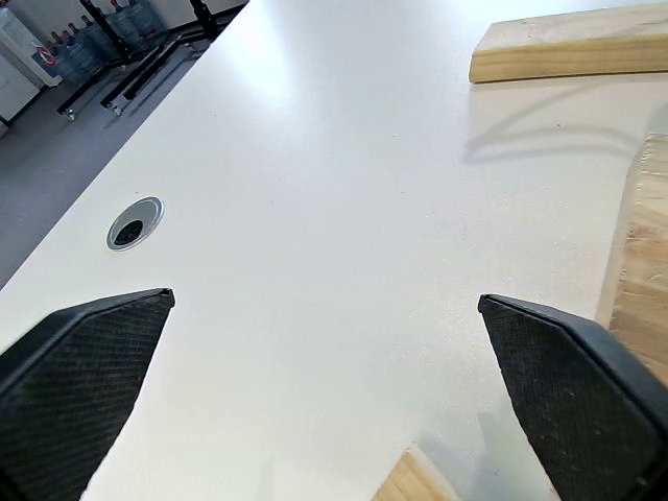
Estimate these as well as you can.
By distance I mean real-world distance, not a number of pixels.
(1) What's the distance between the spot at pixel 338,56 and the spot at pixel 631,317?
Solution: 32.8 cm
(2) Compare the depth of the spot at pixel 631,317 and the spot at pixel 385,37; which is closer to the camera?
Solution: the spot at pixel 631,317
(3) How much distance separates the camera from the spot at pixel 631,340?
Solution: 10.5 cm
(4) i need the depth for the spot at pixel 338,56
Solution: 31.8 cm
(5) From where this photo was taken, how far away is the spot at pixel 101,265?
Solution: 27.2 cm
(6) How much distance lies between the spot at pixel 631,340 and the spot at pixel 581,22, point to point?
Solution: 20.9 cm
